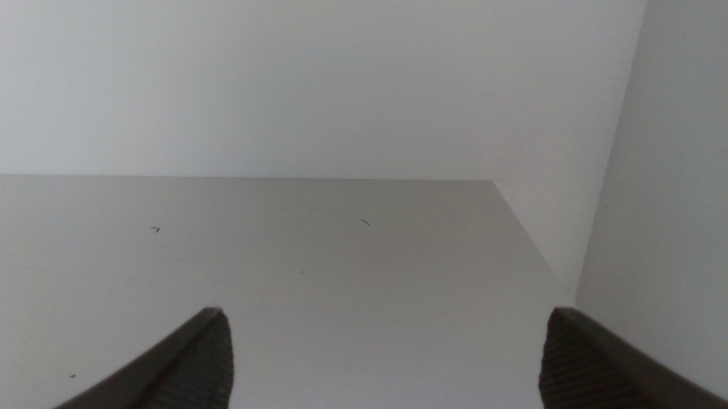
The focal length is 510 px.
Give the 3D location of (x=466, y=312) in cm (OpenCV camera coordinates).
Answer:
(8.5, 9.1, 42.7)

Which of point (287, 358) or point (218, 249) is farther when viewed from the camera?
point (218, 249)

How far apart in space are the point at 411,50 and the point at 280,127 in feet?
0.602

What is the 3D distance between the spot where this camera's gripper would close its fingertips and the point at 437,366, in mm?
270

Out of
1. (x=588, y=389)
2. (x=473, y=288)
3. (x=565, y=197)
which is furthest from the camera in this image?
(x=565, y=197)

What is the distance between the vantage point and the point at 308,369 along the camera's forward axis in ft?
1.188

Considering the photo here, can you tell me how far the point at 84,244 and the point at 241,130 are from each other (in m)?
0.224

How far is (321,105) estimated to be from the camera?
2.056ft

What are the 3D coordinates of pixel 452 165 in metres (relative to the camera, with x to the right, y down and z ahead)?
(0.114, -0.049, 0.667)

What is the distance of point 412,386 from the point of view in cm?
35.1

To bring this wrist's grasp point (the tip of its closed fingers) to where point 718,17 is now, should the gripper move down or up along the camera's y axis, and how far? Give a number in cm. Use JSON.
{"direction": "up", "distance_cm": 20.5}

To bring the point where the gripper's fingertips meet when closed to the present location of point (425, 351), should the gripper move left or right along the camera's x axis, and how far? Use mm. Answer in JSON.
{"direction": "right", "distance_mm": 39}

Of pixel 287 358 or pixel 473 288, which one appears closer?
pixel 287 358

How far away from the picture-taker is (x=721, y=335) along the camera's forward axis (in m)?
0.475

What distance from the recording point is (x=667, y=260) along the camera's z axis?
551 millimetres

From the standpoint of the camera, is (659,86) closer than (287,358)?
No

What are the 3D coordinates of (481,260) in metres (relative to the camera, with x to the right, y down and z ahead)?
(0.114, 0.056, 0.500)

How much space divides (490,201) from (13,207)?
536mm

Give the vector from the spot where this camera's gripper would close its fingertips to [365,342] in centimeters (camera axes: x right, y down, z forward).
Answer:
(-0.6, 7.4, 27.1)

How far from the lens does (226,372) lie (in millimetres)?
114

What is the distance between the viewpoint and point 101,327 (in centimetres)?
39.4

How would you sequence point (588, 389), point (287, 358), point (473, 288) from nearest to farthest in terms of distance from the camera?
point (588, 389), point (287, 358), point (473, 288)

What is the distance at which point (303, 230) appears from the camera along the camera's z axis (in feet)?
1.780

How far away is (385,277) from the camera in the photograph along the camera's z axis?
468mm

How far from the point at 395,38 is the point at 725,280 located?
412 millimetres

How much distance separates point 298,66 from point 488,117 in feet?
0.787

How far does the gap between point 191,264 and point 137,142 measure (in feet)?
0.799
